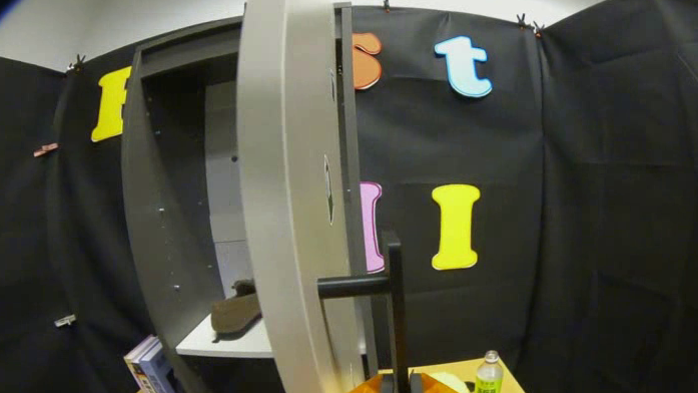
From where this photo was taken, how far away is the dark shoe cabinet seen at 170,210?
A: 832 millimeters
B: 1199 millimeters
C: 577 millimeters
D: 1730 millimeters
C: 577 millimeters
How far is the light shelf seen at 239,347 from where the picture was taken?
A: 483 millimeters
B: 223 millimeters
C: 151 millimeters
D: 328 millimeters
A: 483 millimeters
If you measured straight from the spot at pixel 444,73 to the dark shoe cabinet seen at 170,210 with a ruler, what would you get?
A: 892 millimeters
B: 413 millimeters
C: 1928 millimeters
A: 892 millimeters
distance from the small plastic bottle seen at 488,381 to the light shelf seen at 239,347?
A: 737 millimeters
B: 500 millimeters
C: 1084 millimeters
B: 500 millimeters
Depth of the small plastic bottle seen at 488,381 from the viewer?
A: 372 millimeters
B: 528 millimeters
B: 528 millimeters
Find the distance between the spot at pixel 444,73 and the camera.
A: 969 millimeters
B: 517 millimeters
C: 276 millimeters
A: 969 millimeters
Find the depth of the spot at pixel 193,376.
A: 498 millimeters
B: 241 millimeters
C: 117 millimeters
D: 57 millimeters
A: 498 millimeters
